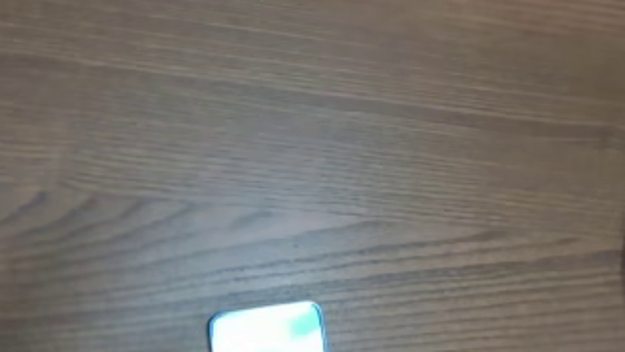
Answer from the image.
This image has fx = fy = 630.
1. Camera-to-point (283, 183) range? Tell me briefly.
Somewhere near 447 mm.
2. In this image, is point (166, 22) over 190 mm away from the camera?
Yep
3. Next, the distance between point (458, 129) and point (464, 302). Tell me briefly.
Roughly 137 mm in a straight line.
4. What's the distance to point (458, 129) from the camera position? Answer in a sentence.
The camera is 501 mm from point (458, 129).
5. How much distance lies between point (329, 100) and point (172, 54), point to point? Answer in a sentence.
My estimate is 119 mm.
6. What's the depth of point (464, 302) in this frame? Tell me briefly.
Roughly 463 mm from the viewpoint.
7. What is the distance between the camera and point (270, 91)? Answer in a sentence.
The depth is 463 mm.
